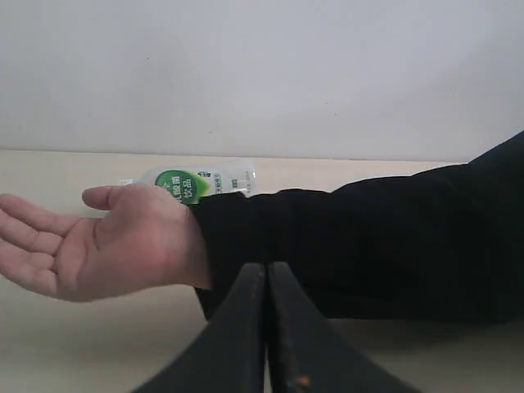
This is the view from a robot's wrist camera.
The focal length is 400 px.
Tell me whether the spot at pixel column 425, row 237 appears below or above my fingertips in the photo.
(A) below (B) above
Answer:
B
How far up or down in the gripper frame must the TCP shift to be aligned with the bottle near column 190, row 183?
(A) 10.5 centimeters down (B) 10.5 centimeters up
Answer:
A
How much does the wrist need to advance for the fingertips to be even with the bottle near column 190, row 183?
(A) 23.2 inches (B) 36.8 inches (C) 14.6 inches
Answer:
C
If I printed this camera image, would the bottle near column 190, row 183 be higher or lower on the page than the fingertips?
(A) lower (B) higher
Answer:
B
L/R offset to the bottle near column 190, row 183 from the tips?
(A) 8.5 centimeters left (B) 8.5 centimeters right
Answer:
A
